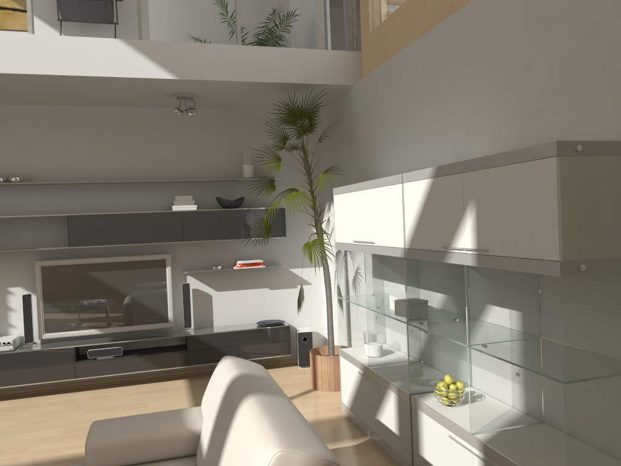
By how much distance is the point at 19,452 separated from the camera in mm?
3698

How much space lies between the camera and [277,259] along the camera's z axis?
18.8 ft

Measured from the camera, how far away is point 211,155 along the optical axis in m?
5.52

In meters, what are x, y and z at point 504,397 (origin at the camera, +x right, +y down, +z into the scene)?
(0.91, 0.77, 2.52)

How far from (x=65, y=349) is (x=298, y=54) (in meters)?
3.35

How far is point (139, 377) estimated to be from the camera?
5337 mm

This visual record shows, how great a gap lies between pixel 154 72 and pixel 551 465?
3798mm

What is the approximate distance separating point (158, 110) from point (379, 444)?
3.75 meters

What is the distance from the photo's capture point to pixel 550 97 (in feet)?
8.02

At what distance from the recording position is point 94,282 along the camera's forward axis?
514cm

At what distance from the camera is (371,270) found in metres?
3.63

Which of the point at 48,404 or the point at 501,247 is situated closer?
the point at 501,247

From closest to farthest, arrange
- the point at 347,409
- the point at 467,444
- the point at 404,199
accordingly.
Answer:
the point at 467,444 < the point at 404,199 < the point at 347,409

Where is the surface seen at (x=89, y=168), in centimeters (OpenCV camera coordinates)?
(-214, -62, 520)

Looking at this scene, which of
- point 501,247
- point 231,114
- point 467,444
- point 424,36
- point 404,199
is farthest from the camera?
point 231,114

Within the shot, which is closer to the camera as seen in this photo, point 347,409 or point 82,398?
point 347,409

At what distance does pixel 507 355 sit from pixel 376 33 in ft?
10.2

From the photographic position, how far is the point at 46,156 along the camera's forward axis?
5089 mm

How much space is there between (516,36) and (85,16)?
392 cm

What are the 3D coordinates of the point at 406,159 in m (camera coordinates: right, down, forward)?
(0.68, -0.52, 3.85)

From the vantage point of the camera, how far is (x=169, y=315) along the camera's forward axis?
210 inches

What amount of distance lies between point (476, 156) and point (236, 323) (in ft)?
11.1

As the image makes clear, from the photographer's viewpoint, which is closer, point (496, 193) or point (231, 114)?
point (496, 193)
